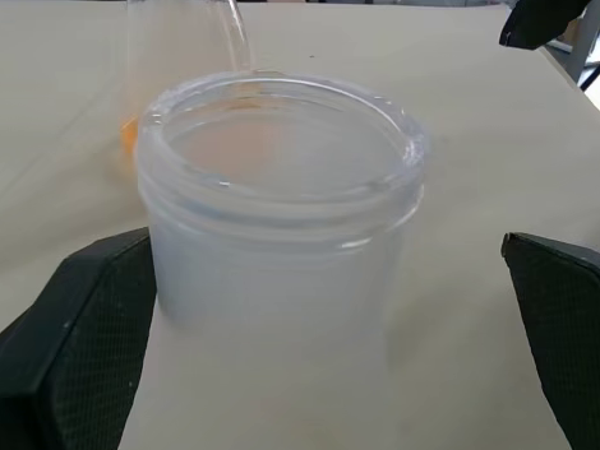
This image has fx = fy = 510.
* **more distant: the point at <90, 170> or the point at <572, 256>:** the point at <90, 170>
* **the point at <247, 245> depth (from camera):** 8.1 centimeters
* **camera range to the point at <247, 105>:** 9.8 centimeters
